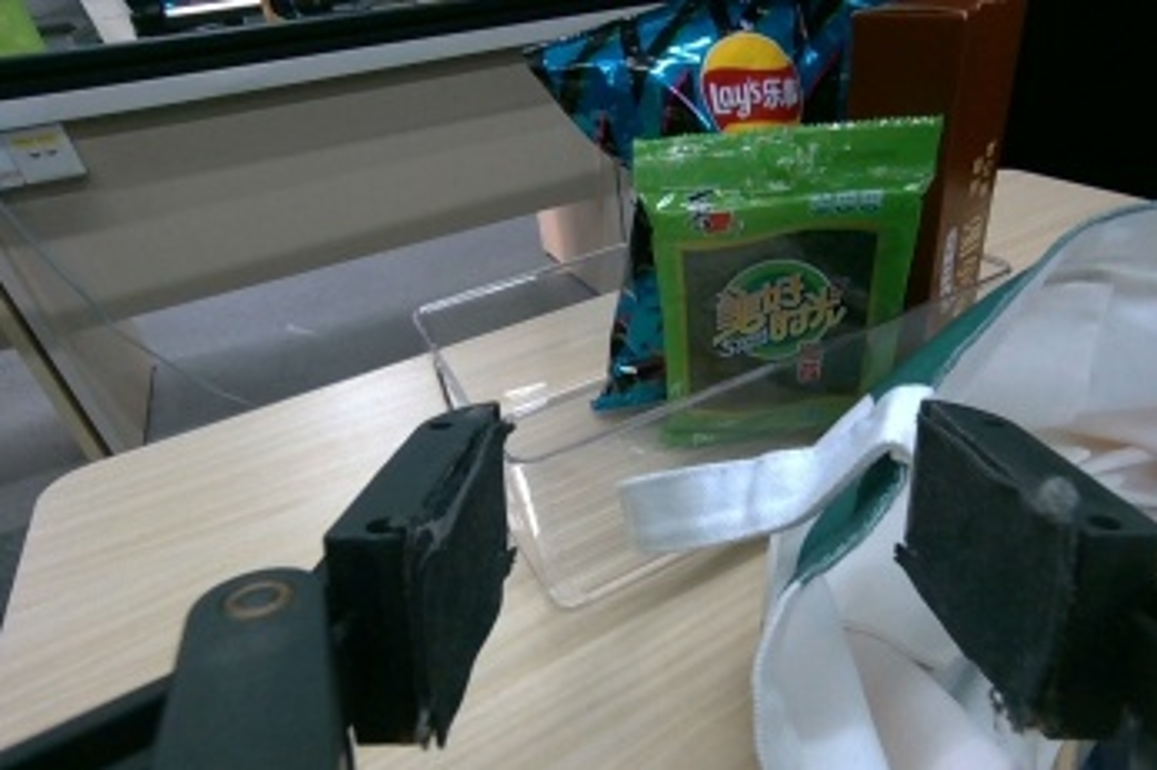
### If the robot must leave behind whichever item appears nearer the top of the photo, which of the green foil snack pouch seen at (785, 208) or the white strap seen at (708, 505) does it take? Return JSON.
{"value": "the white strap"}

### Is the claim 'the green foil snack pouch seen at (785, 208) is not on the right side of the photo' correct? Return JSON.
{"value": "no"}

### If the green foil snack pouch seen at (785, 208) were slid straight up to the top edge of the photo, would it still be in the left half? Return JSON.
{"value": "no"}

